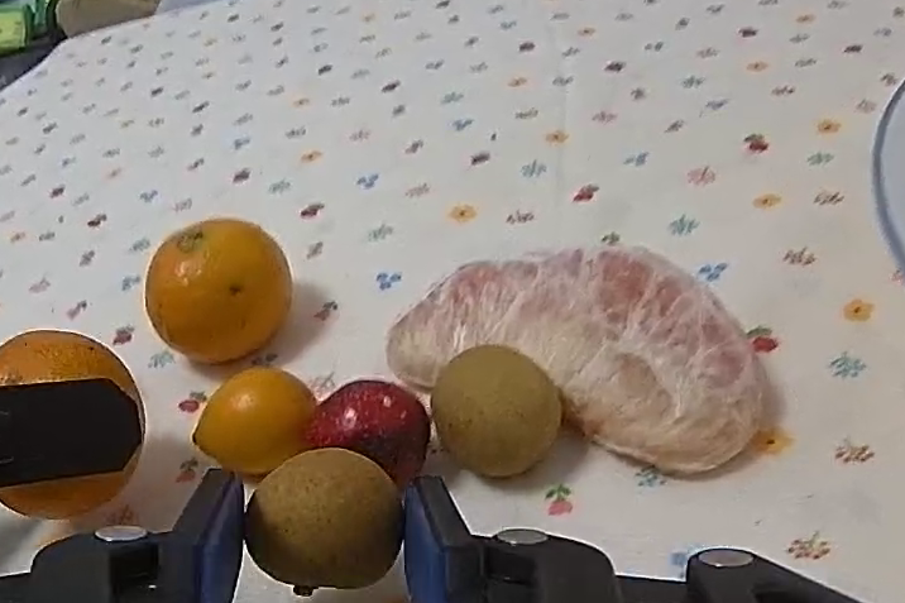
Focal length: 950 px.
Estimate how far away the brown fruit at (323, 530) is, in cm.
14.0
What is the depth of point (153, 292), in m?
0.242
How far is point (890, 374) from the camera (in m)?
0.178
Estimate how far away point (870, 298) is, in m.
0.197
